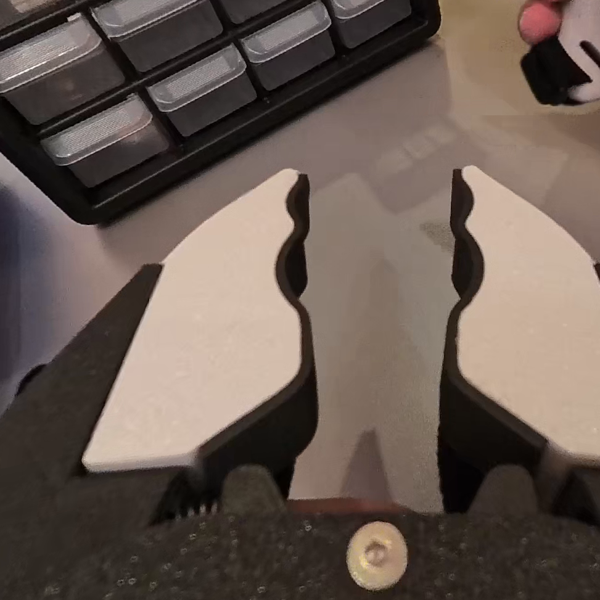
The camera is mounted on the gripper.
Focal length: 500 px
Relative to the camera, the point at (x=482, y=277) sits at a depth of 3.4in.
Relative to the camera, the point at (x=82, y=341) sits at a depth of 3.4in.
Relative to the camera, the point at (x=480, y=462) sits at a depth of 3.0in.
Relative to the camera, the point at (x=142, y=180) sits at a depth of 12.0in.
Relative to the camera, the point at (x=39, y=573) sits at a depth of 2.5in.
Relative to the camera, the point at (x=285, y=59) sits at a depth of 11.6in.
